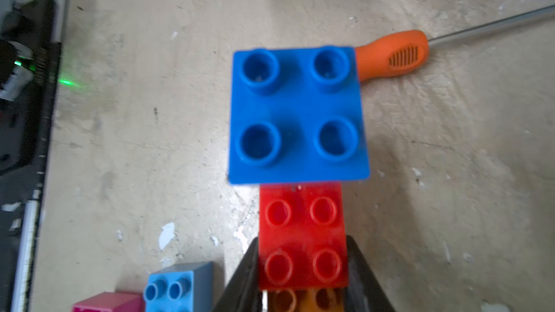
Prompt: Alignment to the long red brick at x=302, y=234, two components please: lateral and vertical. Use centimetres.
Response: right by 0.0, up by 2.2

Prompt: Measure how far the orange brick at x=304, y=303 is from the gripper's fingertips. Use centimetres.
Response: 2.0

